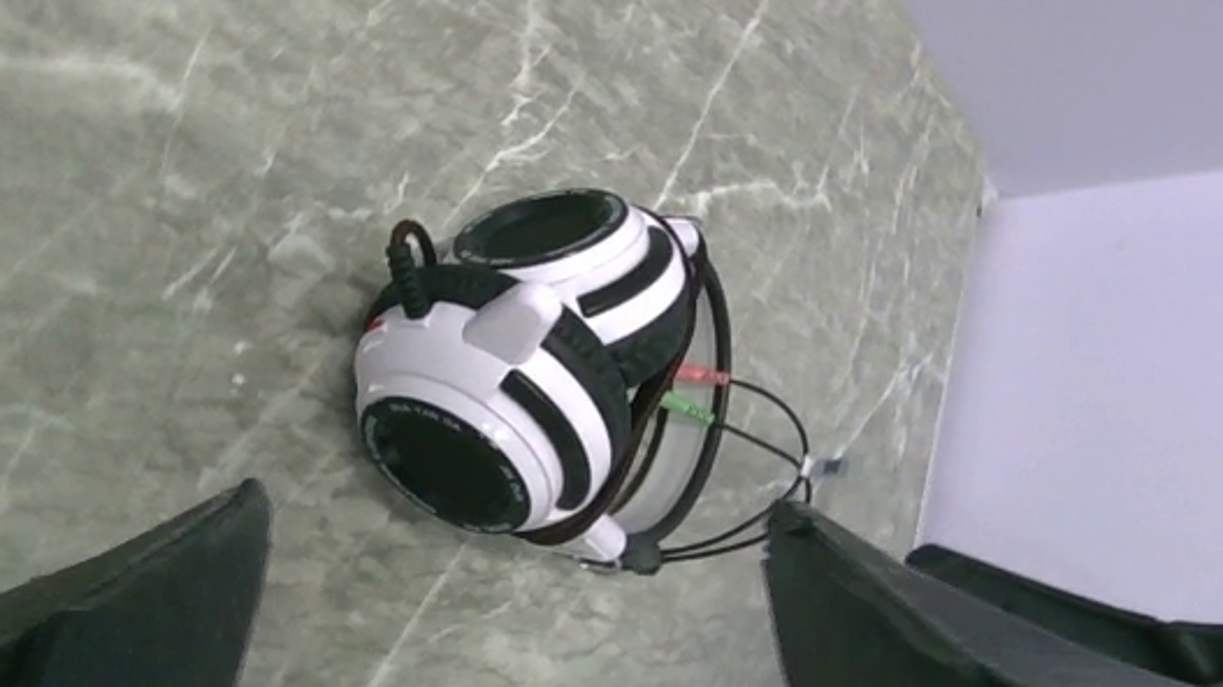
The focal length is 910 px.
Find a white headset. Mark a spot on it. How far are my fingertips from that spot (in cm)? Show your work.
Where the fingertips would meet: pixel (515, 515), depth ≈ 14.9 cm
White headset: pixel (516, 356), depth ≈ 28.2 cm
Ahead = object depth - fingertip depth = 28.2 - 14.9 = 13.3 cm
Right of the fingertips ≈ -0.5 cm
Down from the fingertips ≈ -3.3 cm
Straight-line distance = √(ahead² + right² + down²) = √(13.3² + (-0.5)² + (-3.3)²) = 13.7 cm
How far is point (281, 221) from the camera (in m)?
0.321
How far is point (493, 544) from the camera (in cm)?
39.9
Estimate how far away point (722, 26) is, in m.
0.513
